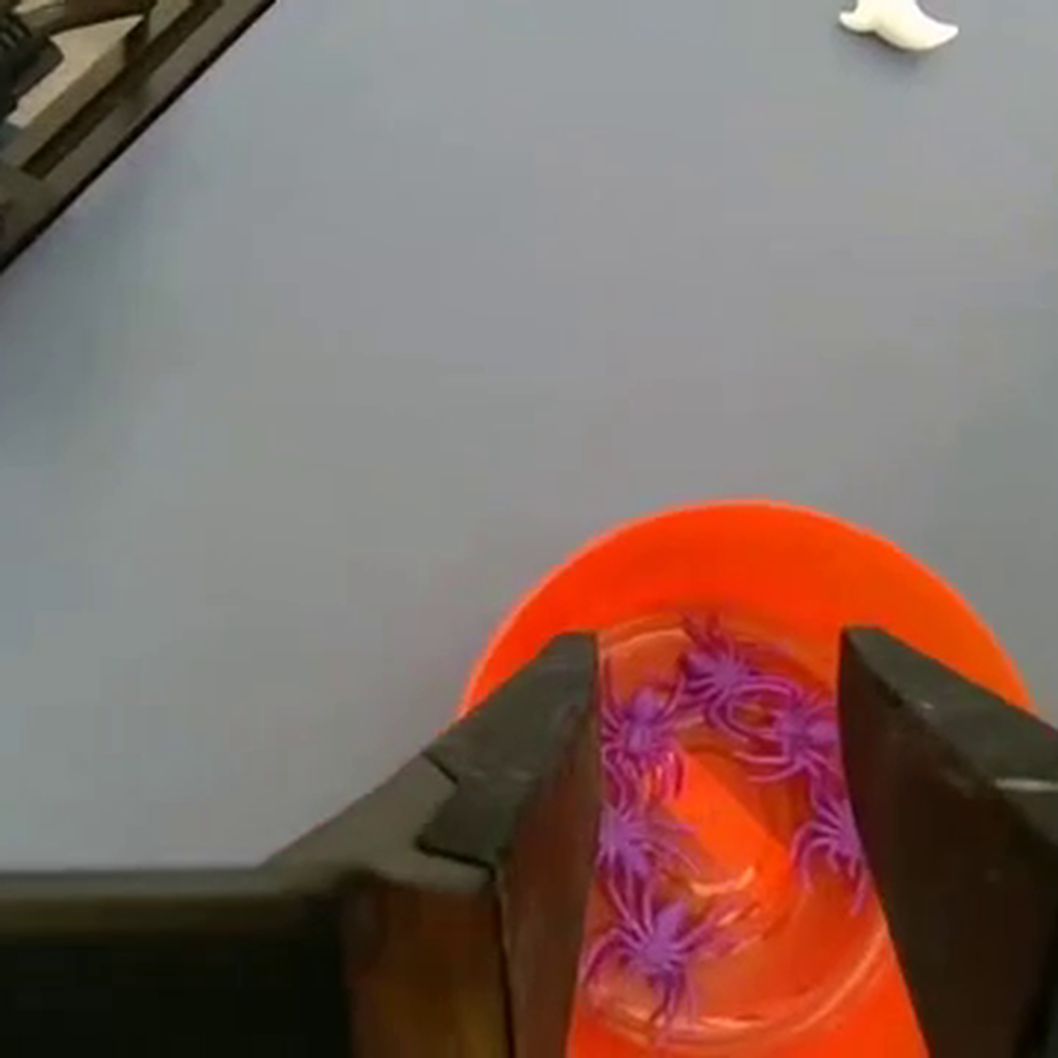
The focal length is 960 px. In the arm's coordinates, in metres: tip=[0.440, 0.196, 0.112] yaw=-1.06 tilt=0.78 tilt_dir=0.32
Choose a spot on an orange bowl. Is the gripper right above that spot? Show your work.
Orange bowl: pixel (568, 601)
Where the gripper would land: (576, 807)
Gap right in the image ≈ -0.008 m
Gap up in the image ≈ 0.035 m
Image right, in the arm's axes = (cos(yaw), sin(yaw)) = (cos(-1.06), sin(-1.06)) = (0.489, -0.872)
Image up, in the arm's axes = (-sin(yaw), cos(yaw)) = (0.872, 0.489)
Move = gap right · image right + gap up · image up = -0.008 · (0.489, -0.872) + 0.035 · (0.872, 0.489) = (0.027, 0.024) m
New position = tip + move = (0.440, 0.196) + (0.027, 0.024) = (0.467, 0.220) m
Distance to move = √(0.027² + 0.024²) = 0.036 m
Lined up (within 0.02 m)? 0.036 ≥ 0.02, so no
